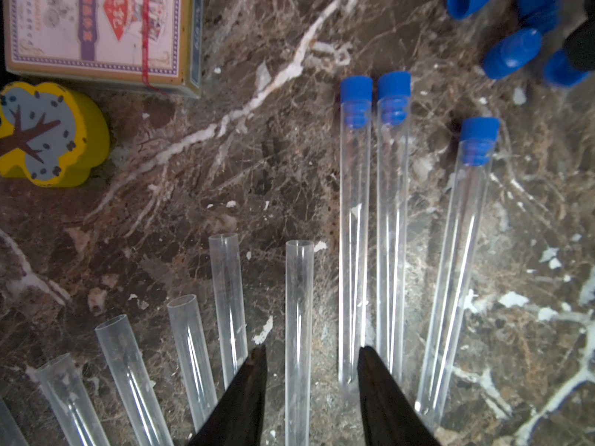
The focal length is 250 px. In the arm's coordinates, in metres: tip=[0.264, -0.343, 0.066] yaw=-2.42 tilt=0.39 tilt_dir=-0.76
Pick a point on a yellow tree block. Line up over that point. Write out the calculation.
Yellow tree block: at (47, 135)
Going straight down, the gripper lands at: (312, 302)
Error right in the picture ≈ -0.132 m
Error up in the picture ≈ 0.087 m
Picture right, in the arm's axes = (cos(yaw), sin(yaw)) = (cos(-2.42), sin(-2.42)) = (-0.751, -0.661)
Picture up, in the arm's axes = (-sin(yaw), cos(yaw)) = (0.661, -0.751)
Move = error right * picture right + error up * picture up = -0.132 * (-0.751, -0.661) + 0.087 * (0.661, -0.751) = (0.157, 0.022) m
Target = tip + move = (0.264, -0.343) + (0.157, 0.022) = (0.421, -0.321) m
Length of the move = sqrt(0.157^2 + 0.022^2) = 0.159 m
Lined up before moving (within 0.02 m)? 0.159 >= 0.02, so no
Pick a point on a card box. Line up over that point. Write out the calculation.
Card box: at (100, 39)
Going straight down, the gripper lands at: (312, 302)
Error right in the picture ≈ -0.097 m
Error up in the picture ≈ 0.126 m
Picture right, in the arm's axes = (cos(yaw), sin(yaw)) = (cos(-2.42), sin(-2.42)) = (-0.751, -0.661)
Picture up, in the arm's axes = (-sin(yaw), cos(yaw)) = (0.661, -0.751)
Move = error right * picture right + error up * picture up = -0.097 * (-0.751, -0.661) + 0.126 * (0.661, -0.751) = (0.156, -0.031) m
Target = tip + move = (0.264, -0.343) + (0.156, -0.031) = (0.420, -0.374) m
Length of the move = sqrt(0.156^2 + (-0.031)^2) = 0.159 m
Lined up before moving (within 0.02 m)? 0.159 >= 0.02, so no
